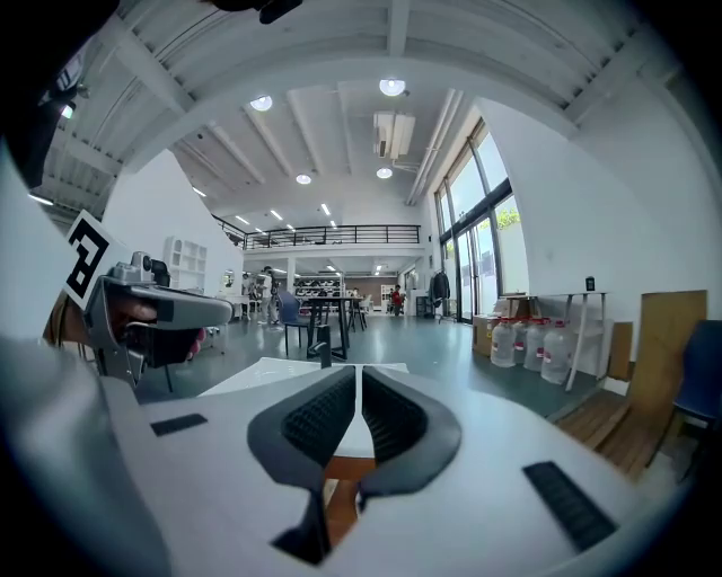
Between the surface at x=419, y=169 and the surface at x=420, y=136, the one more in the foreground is the surface at x=420, y=136.
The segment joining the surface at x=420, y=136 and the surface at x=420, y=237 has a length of three hundred fifty-four centimetres.
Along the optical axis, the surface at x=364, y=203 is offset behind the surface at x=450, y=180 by two hundred fifty-two centimetres.
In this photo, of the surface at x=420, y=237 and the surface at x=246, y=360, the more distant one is the surface at x=420, y=237.
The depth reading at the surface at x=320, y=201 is six hundred eighty-six centimetres.
